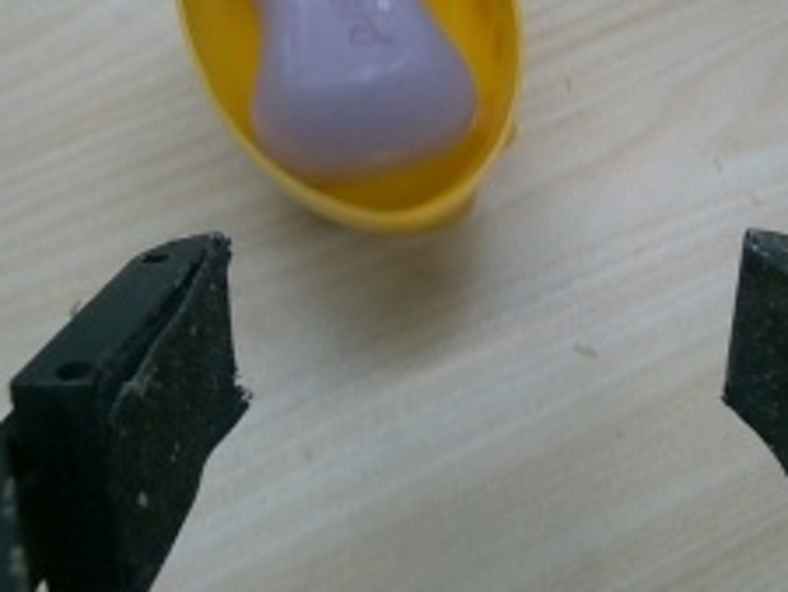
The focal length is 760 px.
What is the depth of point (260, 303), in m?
0.199
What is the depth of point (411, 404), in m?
0.188
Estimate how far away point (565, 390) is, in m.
0.190
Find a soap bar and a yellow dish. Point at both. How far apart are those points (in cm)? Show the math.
Soap bar: pixel (365, 92), depth ≈ 16.0 cm
Yellow dish: pixel (415, 197), depth ≈ 16.2 cm
Difference across the image ≈ 2.4 cm
Depth difference = 16.2 - 16.0 = 0.2 cm
Distance = sqrt(difference across the image^2 + depth difference^2) = sqrt(2.4^2 + 0.2^2) = 2.4 cm
